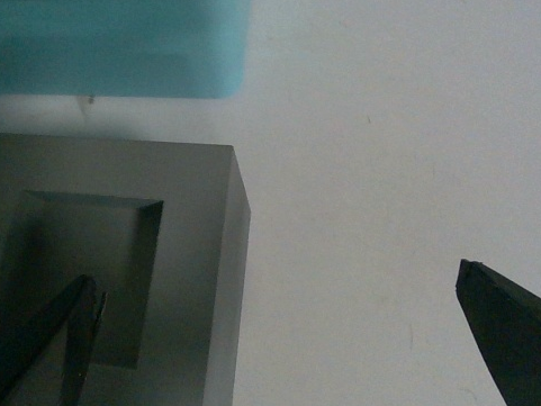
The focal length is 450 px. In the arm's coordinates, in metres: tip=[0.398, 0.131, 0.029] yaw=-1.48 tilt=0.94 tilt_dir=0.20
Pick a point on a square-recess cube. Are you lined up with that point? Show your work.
Square-recess cube: pixel (199, 229)
Going straight down, the gripper lands at: (272, 326)
Gap right in the picture: about -0.020 m
Gap up in the picture: about 0.021 m
Picture right, in the arm's axes = (cos(yaw), sin(yaw)) = (cos(-1.48), sin(-1.48)) = (0.091, -0.996)
Picture up, in the arm's axes = (-sin(yaw), cos(yaw)) = (0.996, 0.091)
Move = gap right * picture right + gap up * picture up = -0.020 * (0.091, -0.996) + 0.021 * (0.996, 0.091) = (0.019, 0.022) m
Goal = tip + move = (0.398, 0.131) + (0.019, 0.022) = (0.417, 0.153) m
Length of the move = sqrt(0.019^2 + 0.022^2) = 0.029 m
Lined up (within 0.02 m)? 0.029 >= 0.02, so no
